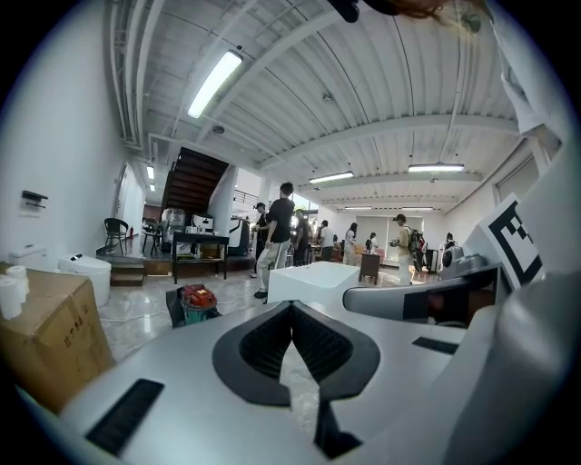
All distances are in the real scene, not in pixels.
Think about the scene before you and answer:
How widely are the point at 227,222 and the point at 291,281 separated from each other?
2.53 m

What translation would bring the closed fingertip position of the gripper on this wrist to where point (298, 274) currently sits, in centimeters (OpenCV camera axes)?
(9.2, 40.4, 139.4)

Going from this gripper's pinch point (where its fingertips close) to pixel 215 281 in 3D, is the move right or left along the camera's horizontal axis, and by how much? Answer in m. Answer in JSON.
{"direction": "left", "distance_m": 1.402}

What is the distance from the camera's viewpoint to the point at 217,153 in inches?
101.98

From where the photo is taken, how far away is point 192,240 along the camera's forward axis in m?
2.04

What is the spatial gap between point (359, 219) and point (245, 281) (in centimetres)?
505.8

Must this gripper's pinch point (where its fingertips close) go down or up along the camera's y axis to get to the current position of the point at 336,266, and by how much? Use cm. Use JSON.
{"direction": "down", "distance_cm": 49.8}

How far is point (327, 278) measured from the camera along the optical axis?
1.45 metres

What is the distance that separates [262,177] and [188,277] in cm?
310.8

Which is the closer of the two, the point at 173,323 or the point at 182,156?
the point at 173,323

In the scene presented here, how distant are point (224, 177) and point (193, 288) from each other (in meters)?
3.44

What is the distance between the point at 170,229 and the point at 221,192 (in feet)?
5.45

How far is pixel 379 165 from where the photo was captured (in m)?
2.79

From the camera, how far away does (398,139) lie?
1.79 metres

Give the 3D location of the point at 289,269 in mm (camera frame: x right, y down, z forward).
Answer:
(-2, 454, 1732)

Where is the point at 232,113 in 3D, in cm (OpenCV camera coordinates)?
(-92.7, -199.4, 173.3)

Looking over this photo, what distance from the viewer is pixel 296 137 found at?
7.738 feet

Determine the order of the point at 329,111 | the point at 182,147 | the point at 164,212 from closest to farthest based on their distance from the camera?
1. the point at 329,111
2. the point at 182,147
3. the point at 164,212

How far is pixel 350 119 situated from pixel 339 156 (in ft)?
3.69

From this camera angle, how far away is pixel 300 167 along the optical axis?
3.55 metres

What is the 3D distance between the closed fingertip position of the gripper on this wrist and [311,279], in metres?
1.34

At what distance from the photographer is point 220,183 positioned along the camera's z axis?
12.217 ft

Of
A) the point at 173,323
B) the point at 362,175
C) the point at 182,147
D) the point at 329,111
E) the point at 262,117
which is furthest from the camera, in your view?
the point at 362,175

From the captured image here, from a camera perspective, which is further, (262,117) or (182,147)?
(182,147)

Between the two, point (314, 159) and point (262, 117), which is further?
point (314, 159)

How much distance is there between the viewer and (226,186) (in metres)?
3.42

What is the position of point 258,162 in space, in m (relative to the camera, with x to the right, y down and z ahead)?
(-0.841, -1.957, 3.444)
